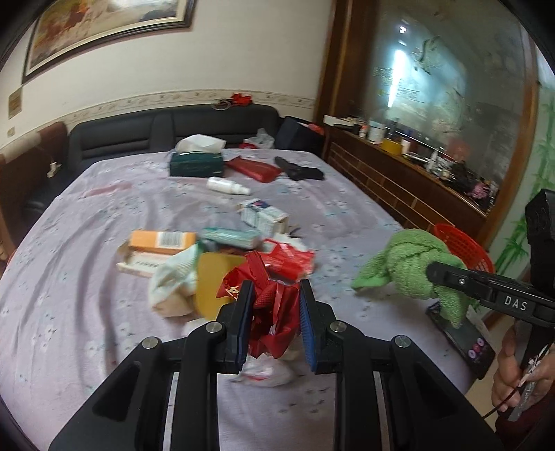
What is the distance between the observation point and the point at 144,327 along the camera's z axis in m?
0.19

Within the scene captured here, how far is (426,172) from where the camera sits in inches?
26.65

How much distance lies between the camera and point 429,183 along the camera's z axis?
66.5 centimetres

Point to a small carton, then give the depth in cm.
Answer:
(264, 215), 34.6 cm

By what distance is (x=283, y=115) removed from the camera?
1.68 m

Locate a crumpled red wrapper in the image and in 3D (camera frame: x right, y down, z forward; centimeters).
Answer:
[274,312], at (-0.1, 4.4, 11.0)

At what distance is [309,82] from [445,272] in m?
1.98

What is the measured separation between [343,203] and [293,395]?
0.43 m

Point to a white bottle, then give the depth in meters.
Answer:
[227,186], 0.448 meters

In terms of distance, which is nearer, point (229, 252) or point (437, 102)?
point (229, 252)

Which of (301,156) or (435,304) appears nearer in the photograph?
(435,304)

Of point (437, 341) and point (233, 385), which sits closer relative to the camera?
point (233, 385)

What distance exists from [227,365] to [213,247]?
229mm

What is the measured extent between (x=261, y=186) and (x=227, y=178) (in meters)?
0.10

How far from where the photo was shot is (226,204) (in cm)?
42.2

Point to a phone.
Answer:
[461,338]

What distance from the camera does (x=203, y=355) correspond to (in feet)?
0.21

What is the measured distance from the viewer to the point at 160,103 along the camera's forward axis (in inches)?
51.42

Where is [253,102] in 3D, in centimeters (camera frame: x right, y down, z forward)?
(-19.6, -107.2, 154.6)

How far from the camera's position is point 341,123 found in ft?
3.77

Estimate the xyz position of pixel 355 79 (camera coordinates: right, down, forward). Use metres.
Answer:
(0.557, -1.064, 1.148)

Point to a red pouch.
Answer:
(257,168)

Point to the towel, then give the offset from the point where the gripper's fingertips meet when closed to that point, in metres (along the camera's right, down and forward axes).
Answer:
(417, 266), offset (0.131, -0.002, 0.034)
